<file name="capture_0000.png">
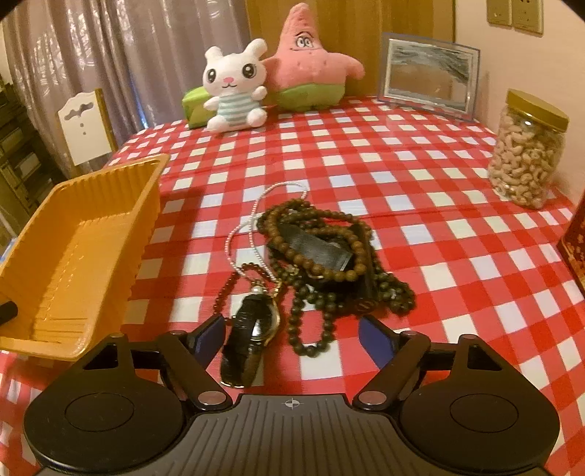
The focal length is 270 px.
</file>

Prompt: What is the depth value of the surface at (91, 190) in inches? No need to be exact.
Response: 12 in

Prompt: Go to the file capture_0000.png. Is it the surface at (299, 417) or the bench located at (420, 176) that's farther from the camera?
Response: the bench located at (420, 176)

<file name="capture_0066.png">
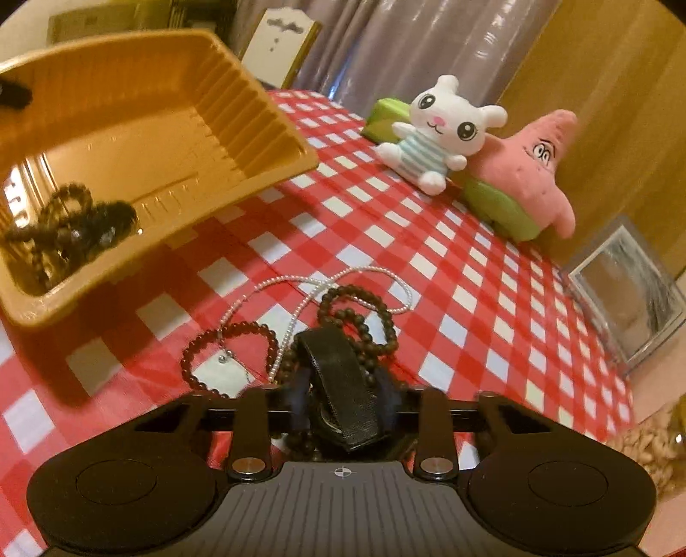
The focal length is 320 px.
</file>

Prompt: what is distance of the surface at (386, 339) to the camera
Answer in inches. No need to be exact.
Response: 9 in

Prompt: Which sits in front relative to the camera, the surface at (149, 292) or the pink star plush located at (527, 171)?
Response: the surface at (149, 292)

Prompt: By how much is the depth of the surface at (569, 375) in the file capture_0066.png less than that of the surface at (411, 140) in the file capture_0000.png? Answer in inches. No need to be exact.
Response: 4 in

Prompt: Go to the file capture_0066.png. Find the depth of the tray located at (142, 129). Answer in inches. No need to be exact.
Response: 9 in

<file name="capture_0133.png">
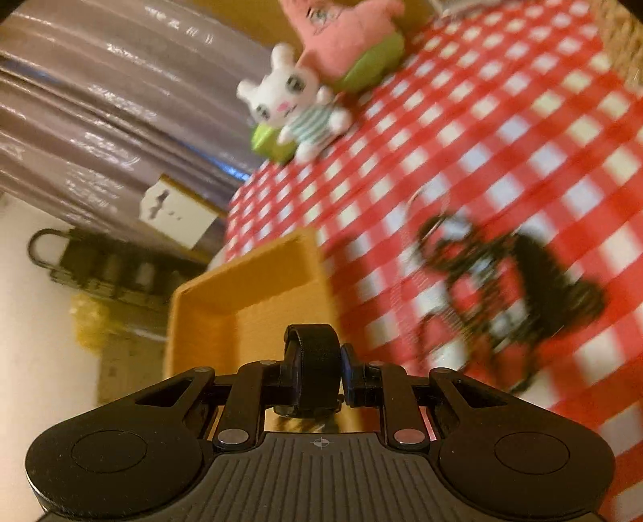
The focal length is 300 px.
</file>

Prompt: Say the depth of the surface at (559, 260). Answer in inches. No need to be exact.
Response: 7 in

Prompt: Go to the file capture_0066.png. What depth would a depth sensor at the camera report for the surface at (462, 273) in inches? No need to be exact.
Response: 14 in

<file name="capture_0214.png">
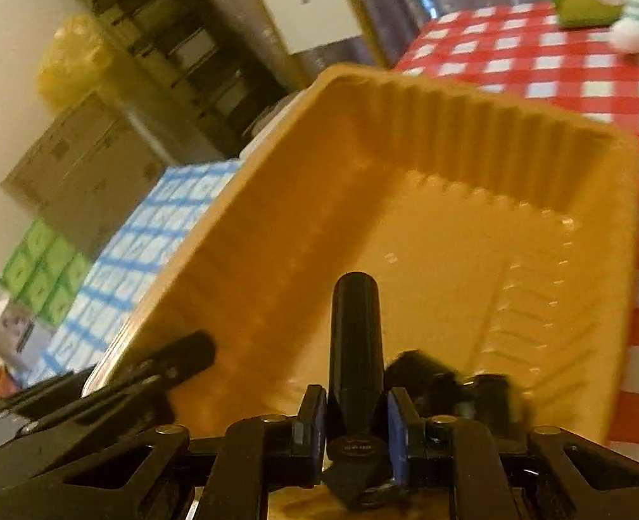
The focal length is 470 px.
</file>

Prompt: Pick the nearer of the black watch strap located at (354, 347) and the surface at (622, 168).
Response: the black watch strap located at (354, 347)

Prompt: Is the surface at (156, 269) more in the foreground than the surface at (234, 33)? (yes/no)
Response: yes

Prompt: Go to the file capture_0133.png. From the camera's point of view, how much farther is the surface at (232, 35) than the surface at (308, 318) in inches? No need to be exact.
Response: 24 in

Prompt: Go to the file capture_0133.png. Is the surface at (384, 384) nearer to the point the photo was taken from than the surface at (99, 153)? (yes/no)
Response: yes

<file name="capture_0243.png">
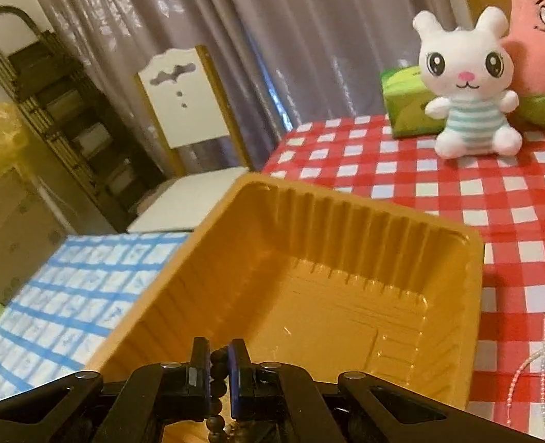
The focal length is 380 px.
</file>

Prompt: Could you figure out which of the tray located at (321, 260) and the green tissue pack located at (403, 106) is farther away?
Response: the green tissue pack

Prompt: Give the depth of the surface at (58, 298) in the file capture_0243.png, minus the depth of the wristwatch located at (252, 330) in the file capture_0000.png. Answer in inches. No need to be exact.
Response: 36 in

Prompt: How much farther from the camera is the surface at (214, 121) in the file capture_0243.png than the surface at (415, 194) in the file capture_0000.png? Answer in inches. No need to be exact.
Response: 46 in

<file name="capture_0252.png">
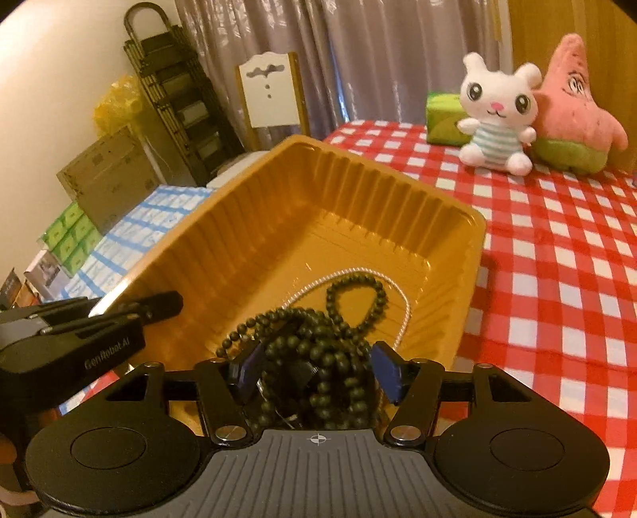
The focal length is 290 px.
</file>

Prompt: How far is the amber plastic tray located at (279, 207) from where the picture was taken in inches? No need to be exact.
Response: 12 in

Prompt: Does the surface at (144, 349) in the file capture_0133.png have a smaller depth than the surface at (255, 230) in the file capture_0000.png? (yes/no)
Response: no

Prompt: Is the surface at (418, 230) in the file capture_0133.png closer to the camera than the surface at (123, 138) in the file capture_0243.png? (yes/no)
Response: yes

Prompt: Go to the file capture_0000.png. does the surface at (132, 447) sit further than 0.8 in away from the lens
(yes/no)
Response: yes

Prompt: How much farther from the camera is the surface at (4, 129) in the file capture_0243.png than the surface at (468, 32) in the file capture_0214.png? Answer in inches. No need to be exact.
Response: 35 in

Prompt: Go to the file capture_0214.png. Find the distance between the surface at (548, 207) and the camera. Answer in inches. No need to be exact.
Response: 11 in

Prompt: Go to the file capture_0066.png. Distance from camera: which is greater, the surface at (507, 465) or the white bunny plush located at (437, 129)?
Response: the white bunny plush located at (437, 129)

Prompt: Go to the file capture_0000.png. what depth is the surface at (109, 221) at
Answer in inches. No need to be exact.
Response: 13 in

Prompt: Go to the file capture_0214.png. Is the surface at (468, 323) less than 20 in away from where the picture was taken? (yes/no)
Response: yes

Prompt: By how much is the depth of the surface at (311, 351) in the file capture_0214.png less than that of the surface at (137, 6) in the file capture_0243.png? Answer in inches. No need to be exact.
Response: 49 in

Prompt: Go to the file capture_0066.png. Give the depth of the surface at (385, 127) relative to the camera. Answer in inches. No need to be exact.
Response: 19 in

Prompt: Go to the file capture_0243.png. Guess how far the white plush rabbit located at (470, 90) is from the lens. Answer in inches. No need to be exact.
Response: 16 in

